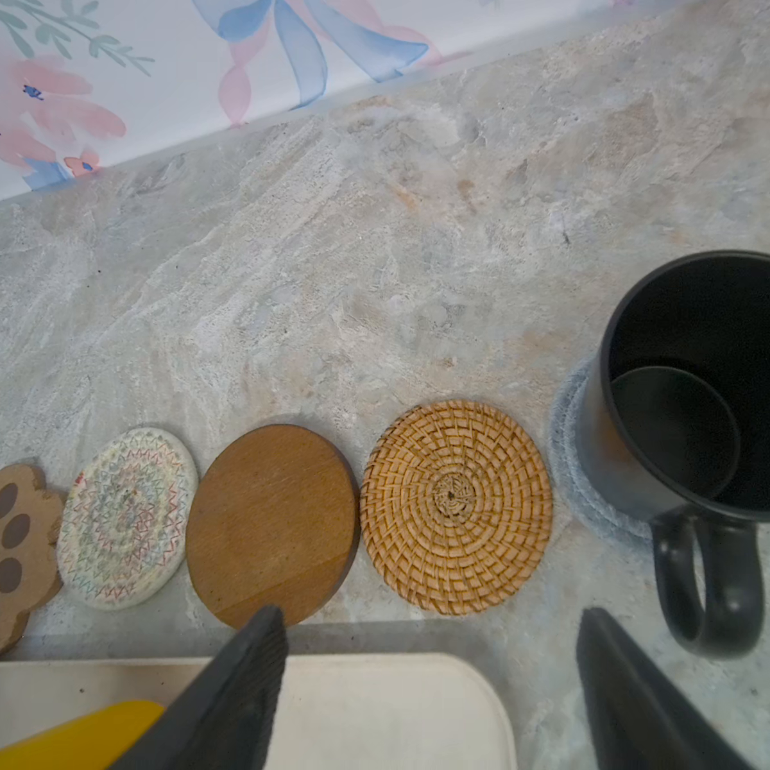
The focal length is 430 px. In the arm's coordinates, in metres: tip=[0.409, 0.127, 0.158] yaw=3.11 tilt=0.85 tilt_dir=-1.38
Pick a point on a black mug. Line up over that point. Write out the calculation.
Black mug: pixel (747, 380)
Spot straight below the gripper: (490, 589)
Gap right in the picture ≈ 0.121 m
Gap up in the picture ≈ 0.083 m
Picture right, in the arm's axes = (cos(yaw), sin(yaw)) = (cos(3.11), sin(3.11)) = (-1.000, 0.032)
Picture up, in the arm's axes = (-sin(yaw), cos(yaw)) = (-0.032, -1.000)
Move = gap right × picture right + gap up × picture up = 0.121 × (-1.000, 0.032) + 0.083 × (-0.032, -1.000) = (-0.124, -0.079) m
Goal = tip + move = (0.409, 0.127) + (-0.124, -0.079) = (0.285, 0.048) m
Distance to move = √((-0.124)² + (-0.079)²) = 0.147 m
Lined up to begin with (within 0.02 m)? 0.147 ≥ 0.02, so no
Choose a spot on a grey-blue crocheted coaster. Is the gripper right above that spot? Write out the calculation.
Grey-blue crocheted coaster: pixel (564, 434)
Spot straight below the gripper: (490, 589)
Gap right in the picture ≈ 0.044 m
Gap up in the picture ≈ 0.072 m
Picture right, in the arm's axes = (cos(yaw), sin(yaw)) = (cos(3.11), sin(3.11)) = (-1.000, 0.032)
Picture up, in the arm's axes = (-sin(yaw), cos(yaw)) = (-0.032, -1.000)
Move = gap right × picture right + gap up × picture up = 0.044 × (-1.000, 0.032) + 0.072 × (-0.032, -1.000) = (-0.046, -0.071) m
Goal = tip + move = (0.409, 0.127) + (-0.046, -0.071) = (0.363, 0.056) m
Distance to move = √((-0.046)² + (-0.071)²) = 0.085 m
Lined up (within 0.02 m)? 0.085 ≥ 0.02, so no
